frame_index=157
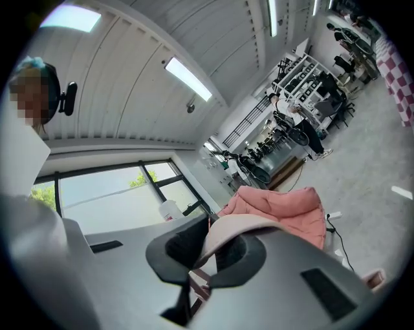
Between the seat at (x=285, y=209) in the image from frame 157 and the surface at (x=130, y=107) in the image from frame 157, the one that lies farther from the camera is the surface at (x=130, y=107) in the image from frame 157.
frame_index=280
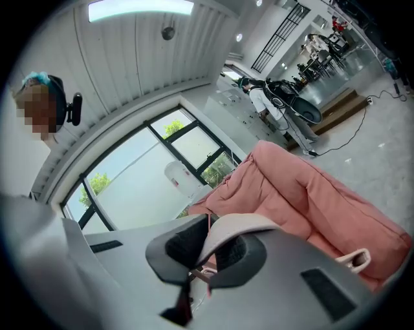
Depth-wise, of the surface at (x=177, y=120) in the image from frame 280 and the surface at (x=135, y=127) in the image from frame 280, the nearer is the surface at (x=135, y=127) in the image from frame 280.
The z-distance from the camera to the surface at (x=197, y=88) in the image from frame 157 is 1.56m.
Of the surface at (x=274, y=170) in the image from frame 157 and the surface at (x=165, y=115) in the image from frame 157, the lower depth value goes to the surface at (x=165, y=115) in the image from frame 157.
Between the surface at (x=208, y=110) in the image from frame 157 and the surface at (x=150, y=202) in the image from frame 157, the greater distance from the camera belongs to the surface at (x=208, y=110) in the image from frame 157.
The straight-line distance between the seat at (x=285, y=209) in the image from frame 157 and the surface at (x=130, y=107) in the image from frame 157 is 2.54m.
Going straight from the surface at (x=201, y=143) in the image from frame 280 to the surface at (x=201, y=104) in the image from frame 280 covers 0.91m.
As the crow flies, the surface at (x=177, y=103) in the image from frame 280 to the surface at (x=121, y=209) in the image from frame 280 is 2.59m.
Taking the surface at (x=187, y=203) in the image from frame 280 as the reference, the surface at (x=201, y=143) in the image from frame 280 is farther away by 0.38m.
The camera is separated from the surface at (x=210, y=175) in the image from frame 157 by 2.39m.
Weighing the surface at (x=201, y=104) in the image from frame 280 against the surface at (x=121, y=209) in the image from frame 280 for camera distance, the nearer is the surface at (x=121, y=209) in the image from frame 280.
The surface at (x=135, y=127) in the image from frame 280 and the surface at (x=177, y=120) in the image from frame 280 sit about 0.95m from each other.
